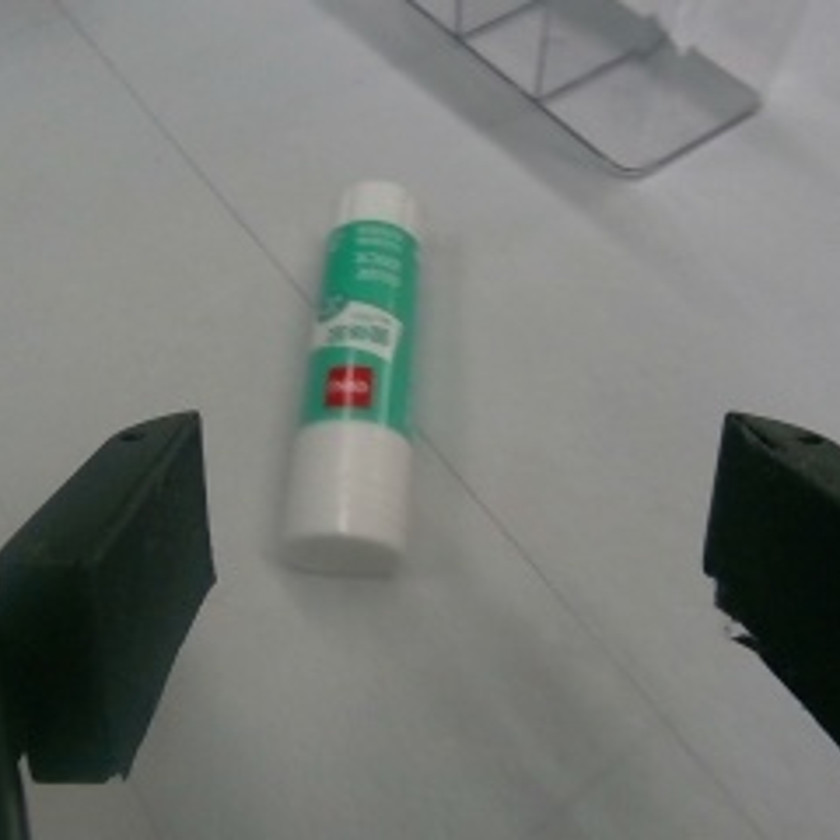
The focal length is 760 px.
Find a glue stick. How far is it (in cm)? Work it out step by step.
Location: (351, 439)
Endpoints: (308, 373), (406, 381)
Size in pixels = √((406 − 308)² + (381 − 373)²) = 98 px
Actual size ≈ 2.1 cm
Depth = focal length × actual size ÷ size in pixels = 760 × 2.1 ÷ 98 = 16.3 cm
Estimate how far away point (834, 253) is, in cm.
20.3
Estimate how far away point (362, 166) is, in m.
0.23
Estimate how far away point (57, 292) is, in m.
0.21
